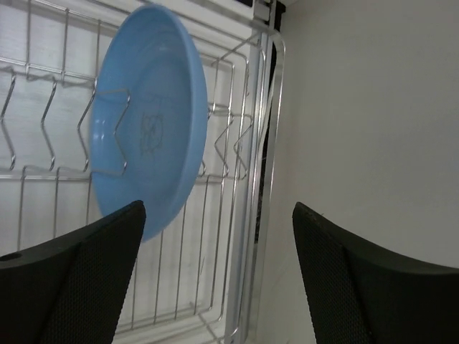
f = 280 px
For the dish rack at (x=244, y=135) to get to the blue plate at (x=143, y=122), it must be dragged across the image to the left.
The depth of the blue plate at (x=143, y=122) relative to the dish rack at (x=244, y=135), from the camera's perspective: closer.
